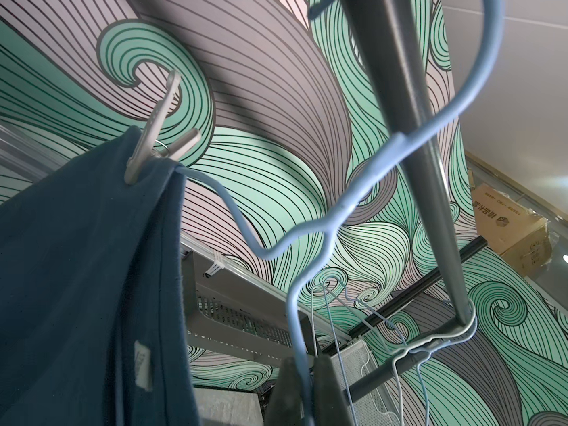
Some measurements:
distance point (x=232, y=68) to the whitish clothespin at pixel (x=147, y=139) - 281 millimetres
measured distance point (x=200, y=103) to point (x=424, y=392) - 914 millimetres
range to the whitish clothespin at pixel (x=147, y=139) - 133 millimetres
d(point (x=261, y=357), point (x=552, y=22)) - 1981 millimetres
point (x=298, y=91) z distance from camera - 414 millimetres
